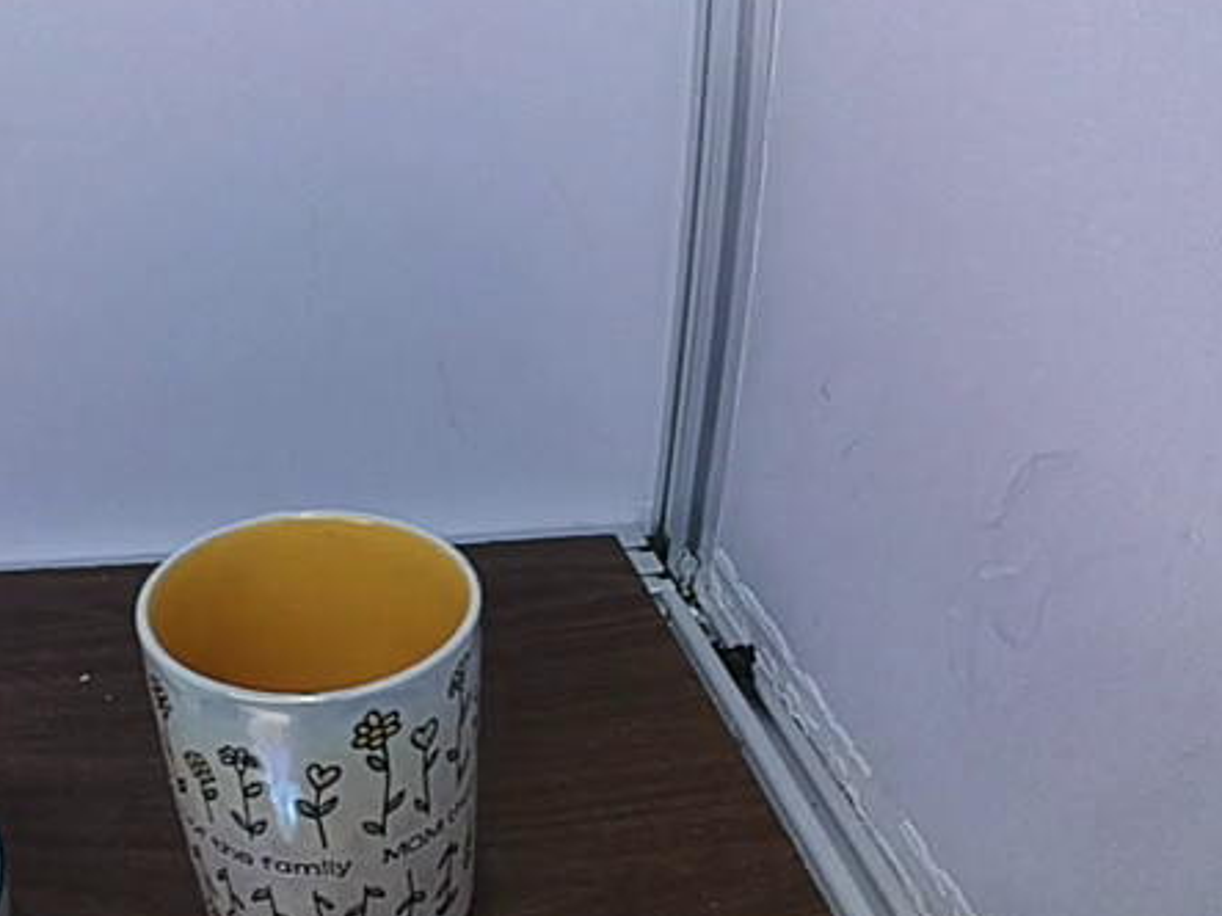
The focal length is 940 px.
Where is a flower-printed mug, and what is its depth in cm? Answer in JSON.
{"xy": [307, 641], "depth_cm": 27.4}
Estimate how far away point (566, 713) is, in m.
0.378
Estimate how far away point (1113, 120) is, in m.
0.217
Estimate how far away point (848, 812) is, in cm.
38.1
